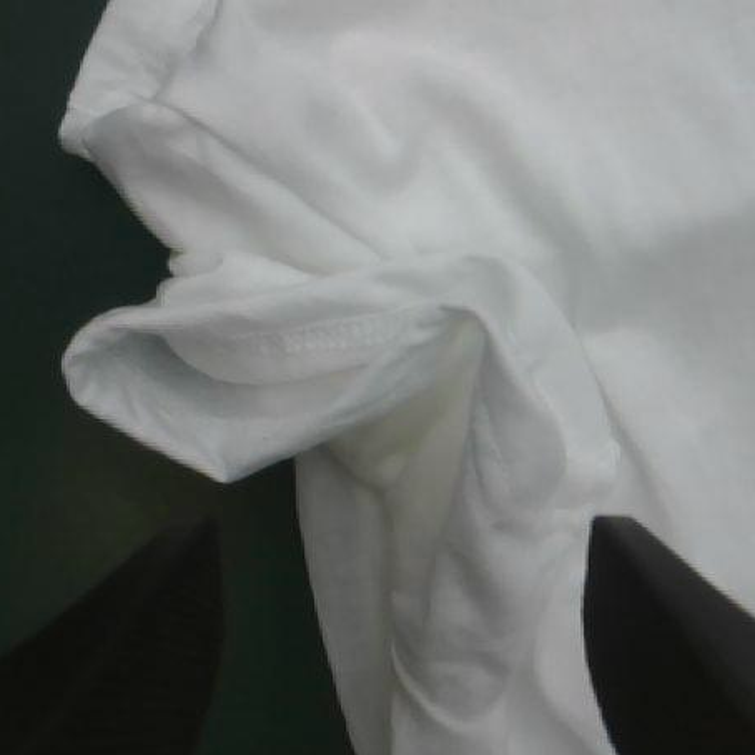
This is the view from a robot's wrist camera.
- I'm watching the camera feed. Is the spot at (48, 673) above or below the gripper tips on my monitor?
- In the shot, the spot at (48, 673) is below the gripper tips.
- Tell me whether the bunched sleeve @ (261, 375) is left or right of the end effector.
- My answer: left.
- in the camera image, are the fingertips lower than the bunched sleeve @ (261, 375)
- Yes.
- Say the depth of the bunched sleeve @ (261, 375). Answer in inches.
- Roughly 7.5 in from the viewpoint.
